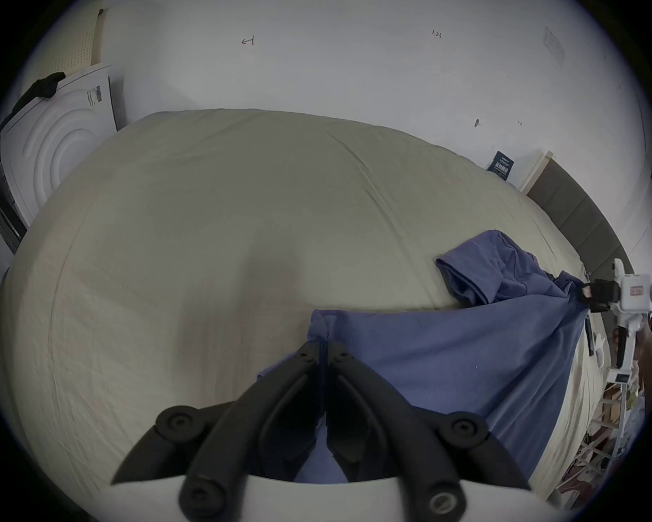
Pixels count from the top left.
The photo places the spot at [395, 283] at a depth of 0.187 m.
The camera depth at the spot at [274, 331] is 0.140 m.
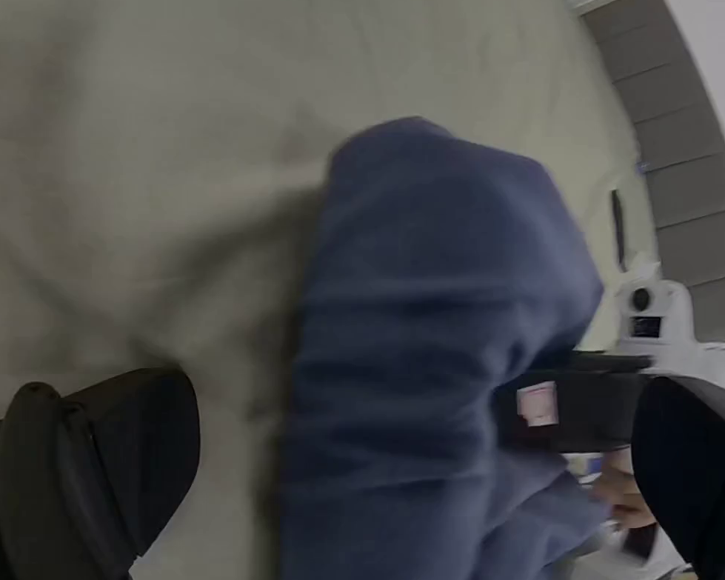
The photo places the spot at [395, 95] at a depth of 0.192 m.
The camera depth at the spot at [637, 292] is 0.227 m.
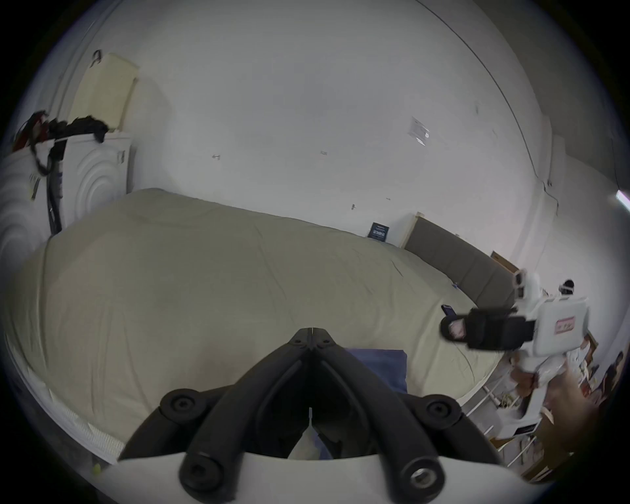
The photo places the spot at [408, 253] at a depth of 1.348 m.
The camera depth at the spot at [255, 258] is 0.580 m.
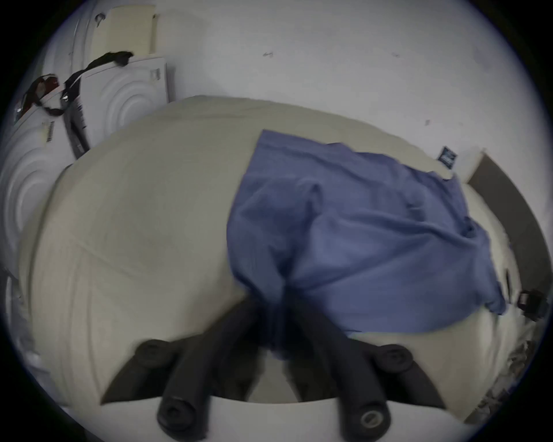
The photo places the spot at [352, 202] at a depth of 0.196 m.
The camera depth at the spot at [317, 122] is 0.460 m.
